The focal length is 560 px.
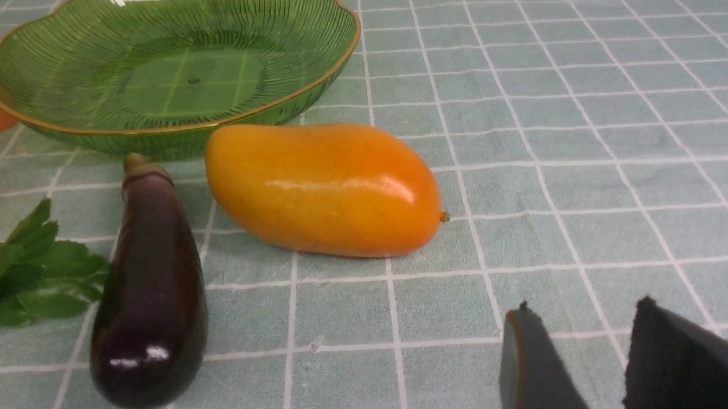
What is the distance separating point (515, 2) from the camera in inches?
20.08

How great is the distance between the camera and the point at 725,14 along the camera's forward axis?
480mm

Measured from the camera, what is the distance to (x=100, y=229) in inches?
12.23

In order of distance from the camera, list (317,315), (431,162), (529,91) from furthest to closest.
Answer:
(529,91) > (431,162) > (317,315)

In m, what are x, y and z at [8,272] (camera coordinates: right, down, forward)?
(-0.166, 0.032, 0.264)

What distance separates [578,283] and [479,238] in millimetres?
53

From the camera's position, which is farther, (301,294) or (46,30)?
(46,30)

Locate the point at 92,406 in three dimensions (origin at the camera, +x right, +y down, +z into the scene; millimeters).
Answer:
(-112, 84, 233)

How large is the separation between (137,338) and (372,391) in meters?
0.10

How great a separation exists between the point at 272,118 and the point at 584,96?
0.22 metres

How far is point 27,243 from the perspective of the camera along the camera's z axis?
0.25m

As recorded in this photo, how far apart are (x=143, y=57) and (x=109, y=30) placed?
0.03 meters

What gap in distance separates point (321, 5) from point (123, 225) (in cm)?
24.9

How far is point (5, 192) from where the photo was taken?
0.34m

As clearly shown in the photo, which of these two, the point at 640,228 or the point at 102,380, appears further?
the point at 640,228

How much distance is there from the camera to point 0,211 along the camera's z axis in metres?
0.32

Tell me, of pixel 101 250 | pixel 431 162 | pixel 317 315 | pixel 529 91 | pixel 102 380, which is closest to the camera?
pixel 102 380

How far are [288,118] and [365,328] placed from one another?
163mm

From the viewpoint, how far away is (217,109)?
0.40m

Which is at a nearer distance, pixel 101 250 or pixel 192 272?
pixel 192 272

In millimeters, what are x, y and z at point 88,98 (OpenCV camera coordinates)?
(-196, -76, 406)

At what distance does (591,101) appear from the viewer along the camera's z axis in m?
0.39

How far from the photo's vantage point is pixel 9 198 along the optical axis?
331 mm
